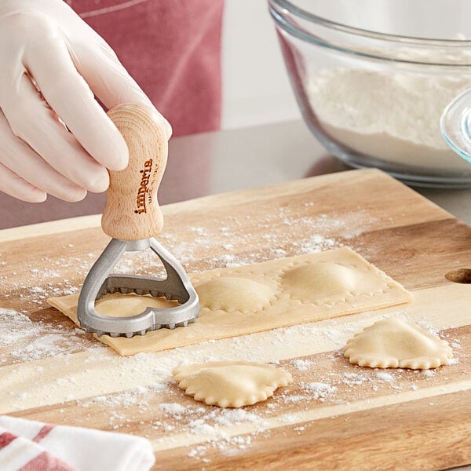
Roughly how long would you say the metal ravioli cutter is? No need to be exact.
Approx. 0.11 metres
Give your best guess for how wide the cutter's metal frame is. No need to be exact.
Approx. 0.06 metres
How long is the wooden handle at (136, 177) in reality? No need to be exact.
Approx. 0.07 metres
